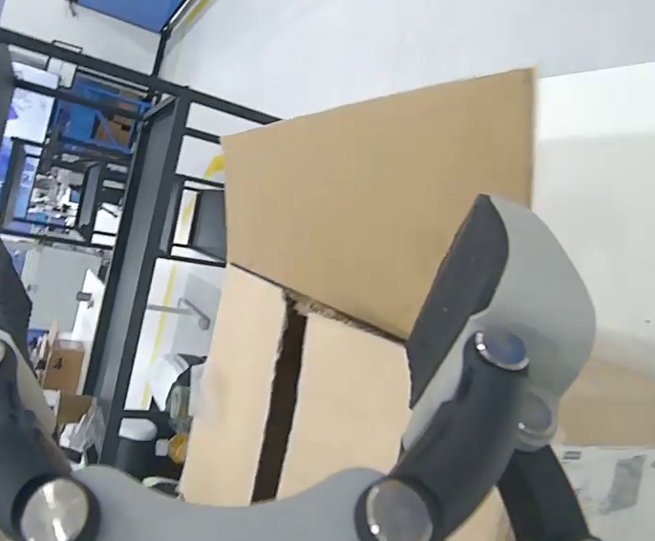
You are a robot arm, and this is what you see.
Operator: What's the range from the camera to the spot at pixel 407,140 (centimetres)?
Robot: From where the picture was taken, the spot at pixel 407,140 is about 21.7 cm away.
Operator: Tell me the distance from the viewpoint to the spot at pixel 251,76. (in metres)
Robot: The range from the camera to the spot at pixel 251,76 is 2.442 m.
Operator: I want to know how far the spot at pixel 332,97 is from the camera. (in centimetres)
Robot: The camera is separated from the spot at pixel 332,97 by 178.4 cm.
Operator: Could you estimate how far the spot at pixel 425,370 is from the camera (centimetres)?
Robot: The distance from the camera to the spot at pixel 425,370 is 9.4 cm.
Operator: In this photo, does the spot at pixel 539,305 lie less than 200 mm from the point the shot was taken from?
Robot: yes
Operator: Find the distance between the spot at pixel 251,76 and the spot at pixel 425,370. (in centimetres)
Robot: The distance separating the spot at pixel 251,76 and the spot at pixel 425,370 is roughly 261.0 cm.
